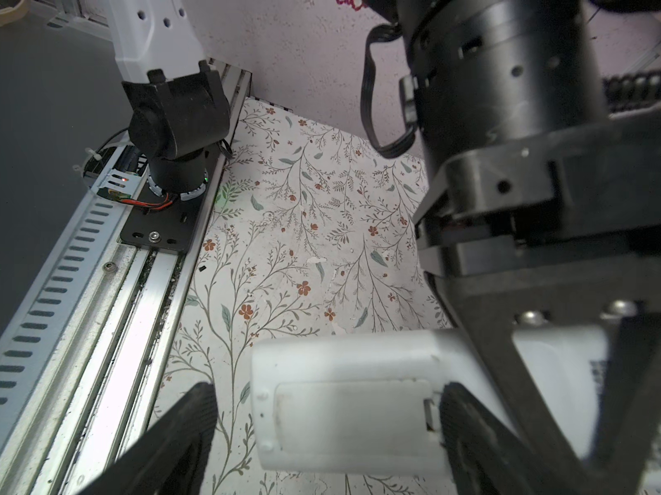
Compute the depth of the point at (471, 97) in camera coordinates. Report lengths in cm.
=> It's roughly 8 cm from the lens.
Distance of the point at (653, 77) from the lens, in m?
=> Around 0.09 m.
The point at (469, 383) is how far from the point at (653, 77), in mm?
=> Approximately 115 mm.
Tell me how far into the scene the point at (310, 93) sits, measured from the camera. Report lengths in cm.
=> Somewhere near 60 cm.
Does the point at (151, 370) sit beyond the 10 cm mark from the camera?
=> Yep
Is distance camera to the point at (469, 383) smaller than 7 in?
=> Yep
